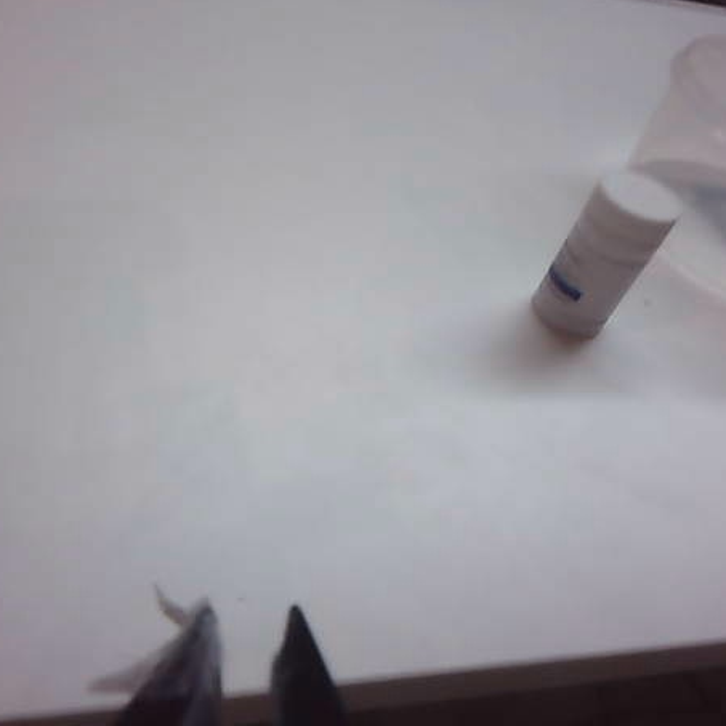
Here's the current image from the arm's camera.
Question: the bottle broader than 1 cm
Answer: Yes

Question: The bottle — depth in centimetres?
Answer: 26.7 cm

Question: What does the bottle measure lengthwise in centimetres?
Answer: 7.0 cm

